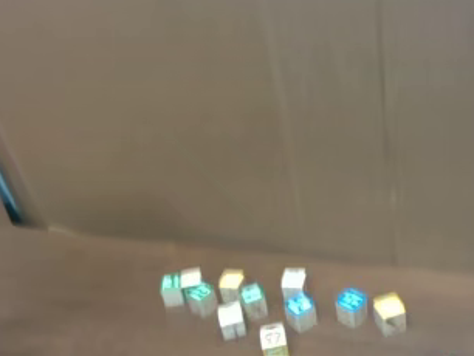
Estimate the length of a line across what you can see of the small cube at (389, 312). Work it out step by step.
Actual span: about 4.9 cm
Opposite edges: (385, 294), (394, 333)
Span in pixels = sqrt((394 - 385)^2 + (333 - 294)^2) = 40 px
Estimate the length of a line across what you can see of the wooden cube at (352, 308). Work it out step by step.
Actual span: about 4.9 cm
Opposite edges: (352, 288), (352, 327)
Span in pixels = 327 - 288 = 39 px
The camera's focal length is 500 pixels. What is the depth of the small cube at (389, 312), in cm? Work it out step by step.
Depth = focal length * actual span / span in pixels = 500 * 4.9 / 40 = 61.2 cm
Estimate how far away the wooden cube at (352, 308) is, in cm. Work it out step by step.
Depth = focal length * actual span / span in pixels = 500 * 4.9 / 39 = 62.8 cm
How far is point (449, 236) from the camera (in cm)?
68.2
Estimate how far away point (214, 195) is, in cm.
83.4
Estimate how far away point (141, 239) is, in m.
0.973
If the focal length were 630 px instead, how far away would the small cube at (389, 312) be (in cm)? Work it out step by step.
Depth = focal length * actual span / span in pixels = 630 * 4.9 / 40 = 77.2 cm
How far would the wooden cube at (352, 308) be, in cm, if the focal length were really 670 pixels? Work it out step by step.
Depth = focal length * actual span / span in pixels = 670 * 4.9 / 39 = 84.2 cm
